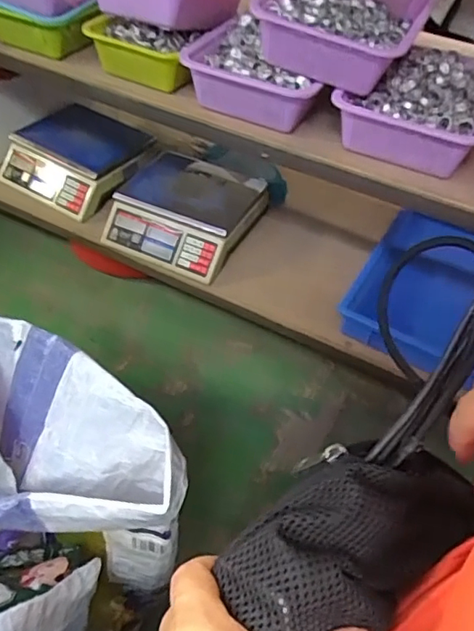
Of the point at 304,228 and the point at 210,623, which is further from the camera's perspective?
the point at 304,228

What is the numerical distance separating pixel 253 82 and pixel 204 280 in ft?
1.482

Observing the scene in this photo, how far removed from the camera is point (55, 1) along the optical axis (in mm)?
916

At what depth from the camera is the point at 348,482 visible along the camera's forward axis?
0.886ft

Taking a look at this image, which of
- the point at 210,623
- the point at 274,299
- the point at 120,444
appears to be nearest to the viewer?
the point at 210,623

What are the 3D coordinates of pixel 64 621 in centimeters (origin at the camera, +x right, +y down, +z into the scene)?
(-16.1, 28.6, 48.1)

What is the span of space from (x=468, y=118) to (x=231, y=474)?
0.773 meters

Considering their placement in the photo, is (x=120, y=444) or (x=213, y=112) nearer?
(x=120, y=444)

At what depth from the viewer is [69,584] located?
50.3 cm

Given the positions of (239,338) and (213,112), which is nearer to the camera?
(213,112)

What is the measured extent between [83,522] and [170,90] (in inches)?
27.59

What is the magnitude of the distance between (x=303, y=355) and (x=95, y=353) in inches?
19.64

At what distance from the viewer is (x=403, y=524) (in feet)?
0.886

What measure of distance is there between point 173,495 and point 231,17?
31.45 inches

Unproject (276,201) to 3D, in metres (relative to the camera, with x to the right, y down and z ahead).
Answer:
(0.099, -0.282, 1.334)

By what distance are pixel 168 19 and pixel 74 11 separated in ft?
0.537

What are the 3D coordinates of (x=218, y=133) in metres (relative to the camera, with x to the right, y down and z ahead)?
(-0.030, -0.295, 0.875)

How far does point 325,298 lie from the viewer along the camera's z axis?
117.4 centimetres

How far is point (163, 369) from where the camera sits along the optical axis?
125.1 centimetres

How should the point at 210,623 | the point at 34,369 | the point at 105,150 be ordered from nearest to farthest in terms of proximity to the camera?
1. the point at 210,623
2. the point at 34,369
3. the point at 105,150

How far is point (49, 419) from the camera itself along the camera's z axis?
1.899ft

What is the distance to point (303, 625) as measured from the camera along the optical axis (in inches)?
9.01

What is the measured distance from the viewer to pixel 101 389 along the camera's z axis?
0.545 metres
